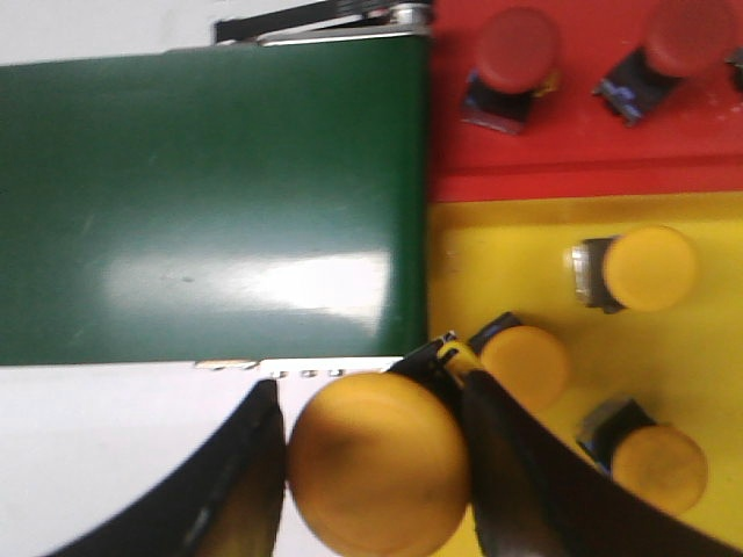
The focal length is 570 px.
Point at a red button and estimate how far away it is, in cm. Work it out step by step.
Pixel: (519, 41)
Opposite edges: (476, 50), (557, 50)
Apparent size = 557 - 476 = 81 px
Actual size ≈ 3.5 cm
Depth = focal length · actual size / apparent size = 570 · 3.5 / 81 = 24.6 cm
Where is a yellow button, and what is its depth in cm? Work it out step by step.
Pixel: (651, 261)
Opposite edges: (650, 226), (650, 310)
Apparent size = 310 - 226 = 84 px
Actual size ≈ 3.5 cm
Depth = focal length · actual size / apparent size = 570 · 3.5 / 84 = 23.8 cm
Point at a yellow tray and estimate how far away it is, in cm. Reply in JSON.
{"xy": [499, 260], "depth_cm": 32.3}
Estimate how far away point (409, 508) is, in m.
0.10
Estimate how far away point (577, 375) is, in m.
0.32
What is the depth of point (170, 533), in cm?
6.6
